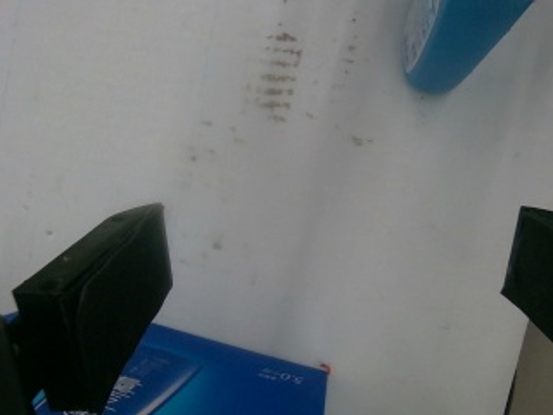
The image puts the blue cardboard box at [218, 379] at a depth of 262 mm.
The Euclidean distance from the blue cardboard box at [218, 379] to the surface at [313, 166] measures 173 mm.
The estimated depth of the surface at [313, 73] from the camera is 302 mm.
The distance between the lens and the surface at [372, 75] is 295 mm.
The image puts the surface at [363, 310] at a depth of 299 mm.
